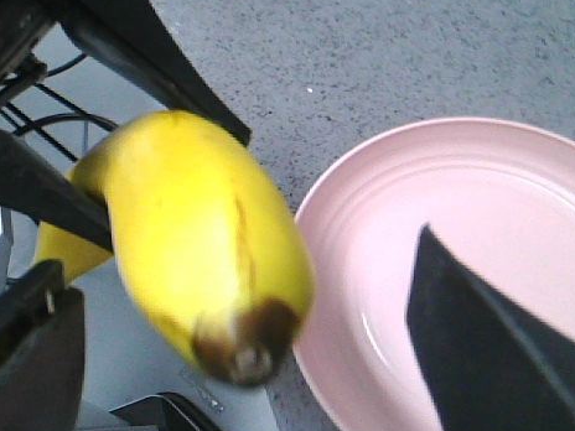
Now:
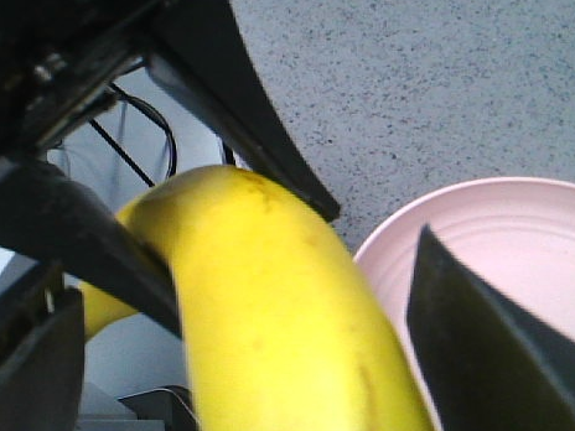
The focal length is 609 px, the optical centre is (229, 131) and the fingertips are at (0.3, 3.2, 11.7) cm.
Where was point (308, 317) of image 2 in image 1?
[198, 175]
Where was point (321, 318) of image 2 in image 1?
[207, 175]
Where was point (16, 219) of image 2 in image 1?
out of view
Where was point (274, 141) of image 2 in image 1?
[184, 77]
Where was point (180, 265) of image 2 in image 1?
[109, 184]
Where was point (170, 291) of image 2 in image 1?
[105, 215]
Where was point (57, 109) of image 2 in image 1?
out of view
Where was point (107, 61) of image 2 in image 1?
[25, 23]
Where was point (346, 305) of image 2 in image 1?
[228, 167]
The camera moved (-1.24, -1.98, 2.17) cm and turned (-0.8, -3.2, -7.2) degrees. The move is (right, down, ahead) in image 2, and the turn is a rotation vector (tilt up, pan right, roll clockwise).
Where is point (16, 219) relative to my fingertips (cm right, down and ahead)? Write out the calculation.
Same point in image 1: out of view, so can't triangulate
Depth by eye ≈ 14.6 cm
Right of the camera = (x - centre x) × depth / focal length = (16 - 229) × 14.6 / 609 = -5.1 cm
Down from the camera = (y - centre y) × depth / focal length = (219 - 131) × 14.6 / 609 = 2.1 cm
Offset = (right, down, depth) - fingertips = (-5.1, 2.1, 14.6) - (0.3, 3.2, 11.7) = (-5.4, -1.1, 2.9) cm
Would closing now pinch that exact spot? no
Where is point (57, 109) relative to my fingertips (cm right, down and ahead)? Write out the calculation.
Same point in image 1: out of view, so can't triangulate
Depth by eye ≈ 16.7 cm
Right of the camera = (x - centre x) × depth / focal length = (57 - 229) × 16.7 / 609 = -4.7 cm
Down from the camera = (y - centre y) × depth / focal length = (109 - 131) × 16.7 / 609 = -0.6 cm
Offset = (right, down, depth) - fingertips = (-4.7, -0.6, 16.7) - (0.3, 3.2, 11.7) = (-5.0, -3.8, 5.0) cm
Would closing now pinch that exact spot? no
